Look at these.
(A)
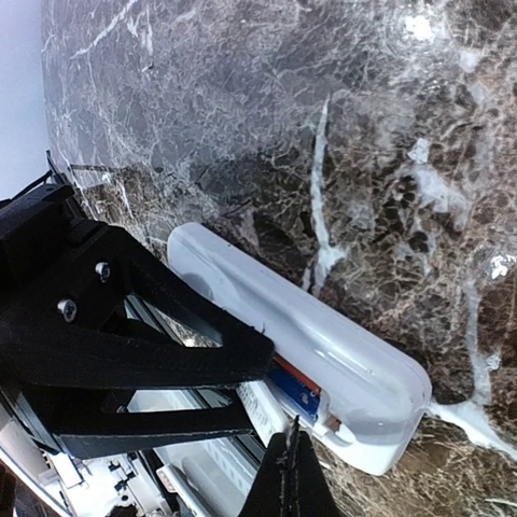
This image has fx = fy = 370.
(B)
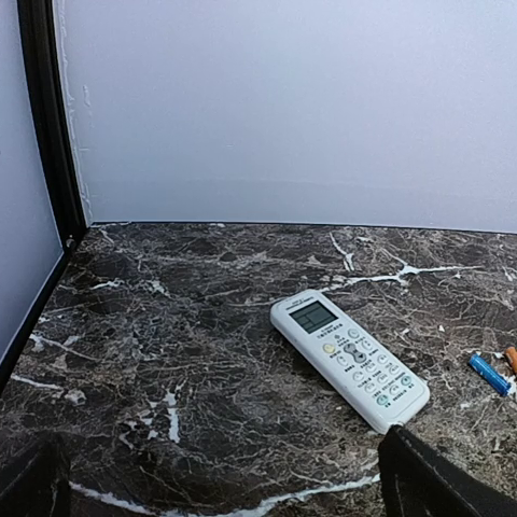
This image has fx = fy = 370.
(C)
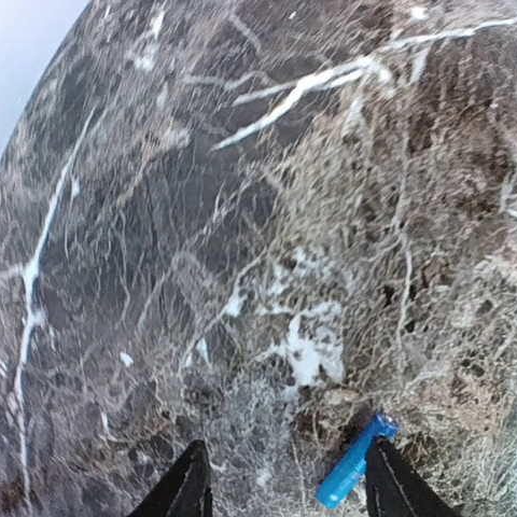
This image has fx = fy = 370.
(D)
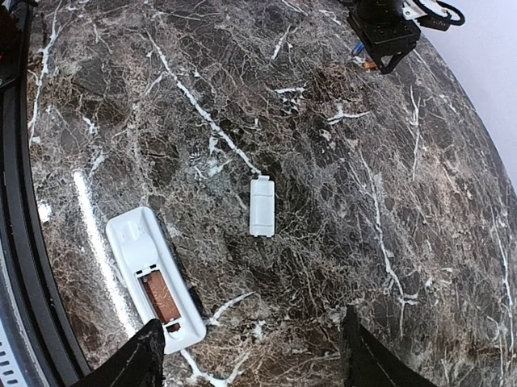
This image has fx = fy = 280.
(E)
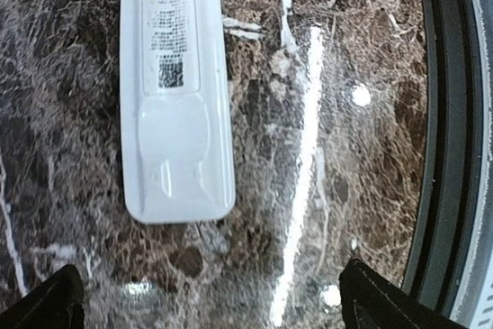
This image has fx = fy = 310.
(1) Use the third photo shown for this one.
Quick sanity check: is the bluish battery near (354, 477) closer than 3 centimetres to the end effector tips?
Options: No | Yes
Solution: No
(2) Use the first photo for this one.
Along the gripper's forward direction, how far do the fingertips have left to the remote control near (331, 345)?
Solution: 2.0 centimetres.
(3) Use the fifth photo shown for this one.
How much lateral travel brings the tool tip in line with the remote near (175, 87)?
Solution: Left by 1.5 centimetres.
